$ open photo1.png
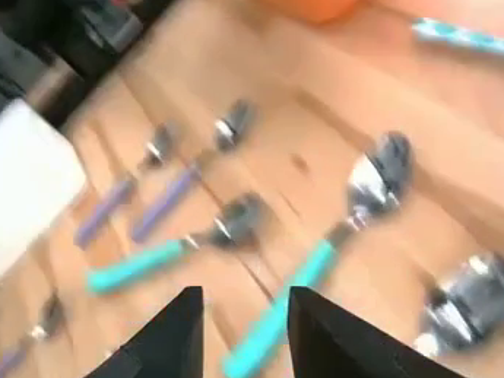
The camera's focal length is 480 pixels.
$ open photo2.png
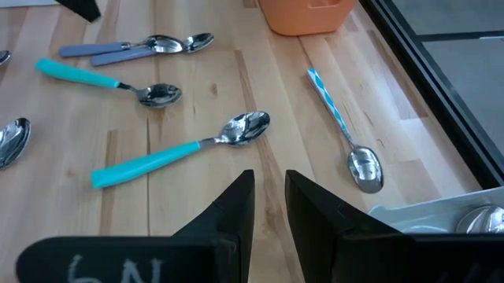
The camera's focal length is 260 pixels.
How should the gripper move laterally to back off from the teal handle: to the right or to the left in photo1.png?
Right.
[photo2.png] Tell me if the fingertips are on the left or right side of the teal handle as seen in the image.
Right.
